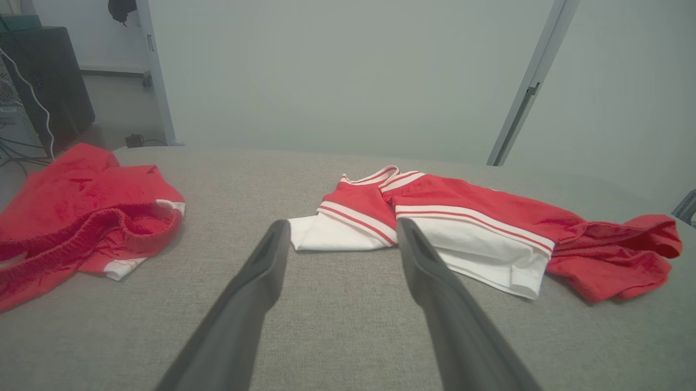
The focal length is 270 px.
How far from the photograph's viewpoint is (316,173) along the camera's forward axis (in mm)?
410

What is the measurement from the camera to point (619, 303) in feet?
0.857

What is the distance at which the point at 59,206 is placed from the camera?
257 millimetres

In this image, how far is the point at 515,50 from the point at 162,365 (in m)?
0.941

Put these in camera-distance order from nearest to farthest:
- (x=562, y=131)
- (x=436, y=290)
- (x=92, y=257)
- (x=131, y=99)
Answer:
(x=436, y=290) → (x=92, y=257) → (x=562, y=131) → (x=131, y=99)

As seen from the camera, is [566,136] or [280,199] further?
[566,136]

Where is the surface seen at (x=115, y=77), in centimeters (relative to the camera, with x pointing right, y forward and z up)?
(-218.1, 239.8, 123.8)

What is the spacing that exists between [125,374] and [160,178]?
234 mm

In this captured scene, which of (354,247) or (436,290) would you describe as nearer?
(436,290)

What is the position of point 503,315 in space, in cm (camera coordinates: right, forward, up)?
(14.0, 23.7, -9.7)

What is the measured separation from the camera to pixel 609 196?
1.593 feet

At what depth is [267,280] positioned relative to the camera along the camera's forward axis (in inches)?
3.10

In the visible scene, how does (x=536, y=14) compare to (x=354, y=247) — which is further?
(x=536, y=14)

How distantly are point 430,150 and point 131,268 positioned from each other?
80.6 centimetres

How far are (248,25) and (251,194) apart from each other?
51.7cm

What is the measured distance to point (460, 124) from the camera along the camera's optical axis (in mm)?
807

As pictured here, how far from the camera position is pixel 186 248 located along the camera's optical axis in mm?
254

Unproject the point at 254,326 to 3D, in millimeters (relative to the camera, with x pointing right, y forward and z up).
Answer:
(-25, 71, -32)

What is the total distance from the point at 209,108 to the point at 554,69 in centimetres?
97.5

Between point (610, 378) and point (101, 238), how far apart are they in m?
0.457

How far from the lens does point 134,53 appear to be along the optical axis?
2.295 meters

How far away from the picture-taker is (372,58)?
0.684 meters

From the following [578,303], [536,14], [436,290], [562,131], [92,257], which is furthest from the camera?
[562,131]
